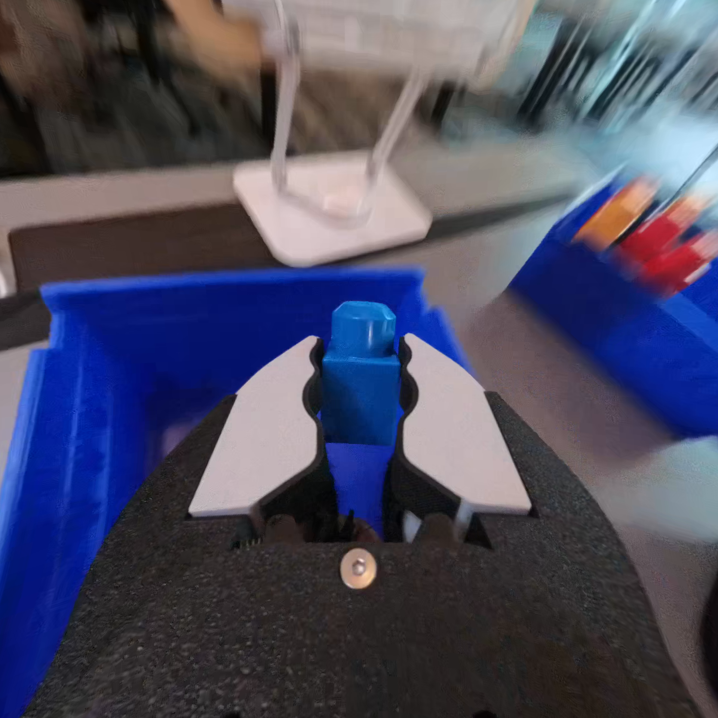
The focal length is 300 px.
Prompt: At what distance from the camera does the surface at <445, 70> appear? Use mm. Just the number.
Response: 273

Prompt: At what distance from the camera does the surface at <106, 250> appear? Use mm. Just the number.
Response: 281

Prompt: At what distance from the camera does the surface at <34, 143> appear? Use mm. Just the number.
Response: 1228

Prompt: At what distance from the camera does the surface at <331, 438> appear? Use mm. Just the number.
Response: 127

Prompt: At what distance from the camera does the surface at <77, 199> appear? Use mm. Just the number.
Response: 301

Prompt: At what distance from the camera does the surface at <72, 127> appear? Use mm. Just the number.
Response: 1357

